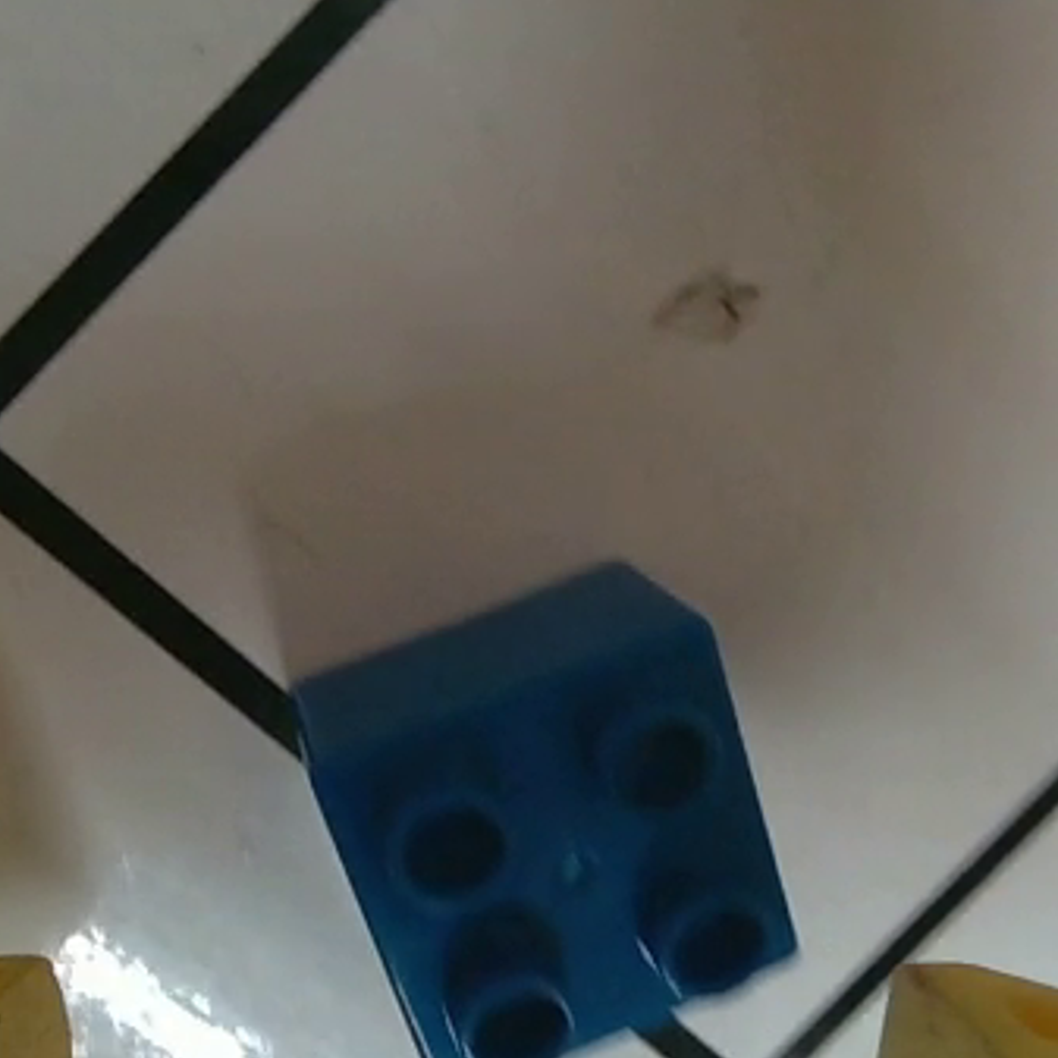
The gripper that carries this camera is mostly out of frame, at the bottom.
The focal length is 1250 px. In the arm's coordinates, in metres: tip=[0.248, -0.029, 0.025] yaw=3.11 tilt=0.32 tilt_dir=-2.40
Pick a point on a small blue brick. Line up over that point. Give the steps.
Small blue brick: pixel (554, 827)
Spot straight below the gripper: (474, 1021)
Gap right in the picture ≈ 0.007 m
Gap up in the picture ≈ 0.014 m
Picture right, in the arm's axes = (cos(yaw), sin(yaw)) = (cos(3.11), sin(3.11)) = (-1.000, 0.032)
Picture up, in the arm's axes = (-sin(yaw), cos(yaw)) = (-0.032, -1.000)
Move = gap right × picture right + gap up × picture up = 0.007 × (-1.000, 0.032) + 0.014 × (-0.032, -1.000) = (-0.007, -0.014) m
Target = tip + move = (0.248, -0.029) + (-0.007, -0.014) = (0.241, -0.043) m
Length of the move = √((-0.007)² + (-0.014)²) = 0.016 m
Already lined up (within 0.02 m)? 0.016 < 0.02, so yes
